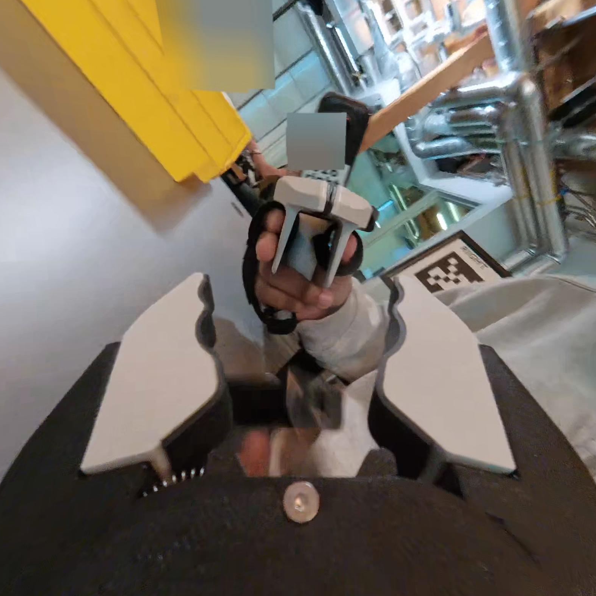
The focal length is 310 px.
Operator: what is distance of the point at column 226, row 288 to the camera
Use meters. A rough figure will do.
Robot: Around 0.30 meters
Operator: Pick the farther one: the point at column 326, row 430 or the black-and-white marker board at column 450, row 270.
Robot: The black-and-white marker board at column 450, row 270
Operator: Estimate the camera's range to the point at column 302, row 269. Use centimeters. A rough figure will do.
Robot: Around 23 centimeters
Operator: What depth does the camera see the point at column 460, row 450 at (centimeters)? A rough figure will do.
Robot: Around 6 centimeters
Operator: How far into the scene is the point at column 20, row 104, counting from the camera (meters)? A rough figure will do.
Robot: Around 0.19 meters
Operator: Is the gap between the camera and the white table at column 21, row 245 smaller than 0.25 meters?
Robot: Yes
